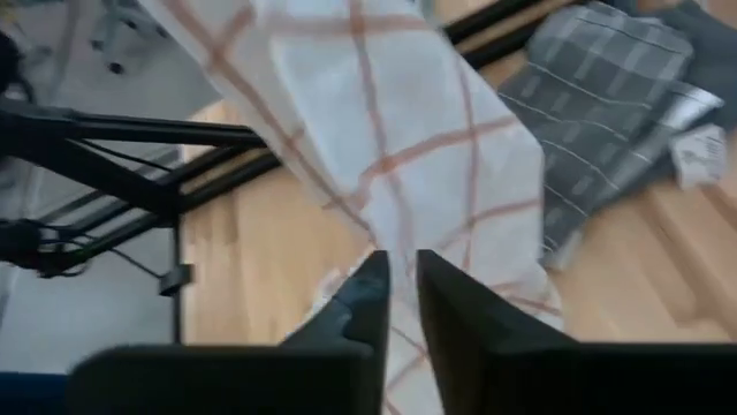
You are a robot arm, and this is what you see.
Quick one: depth of point (188, 88)?
~182.0 cm
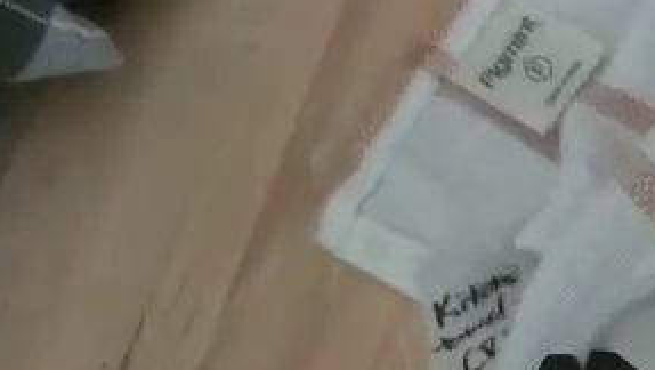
Quick one: depth of point (405, 183)?
~18.9 cm
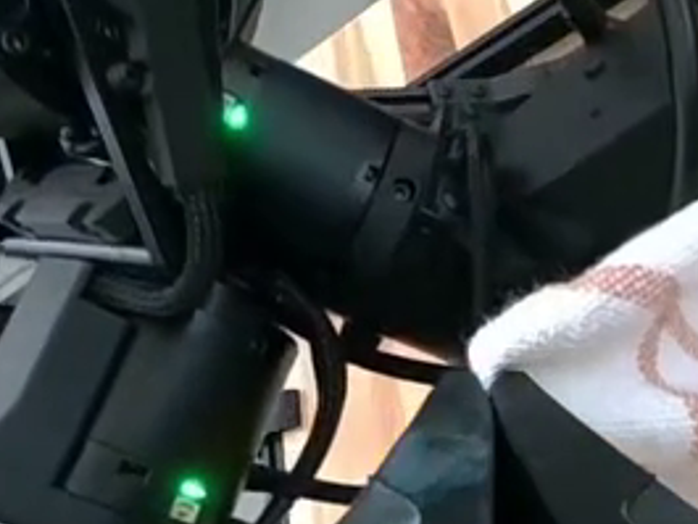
Quick one: depth of point (501, 454)?
~8.2 cm
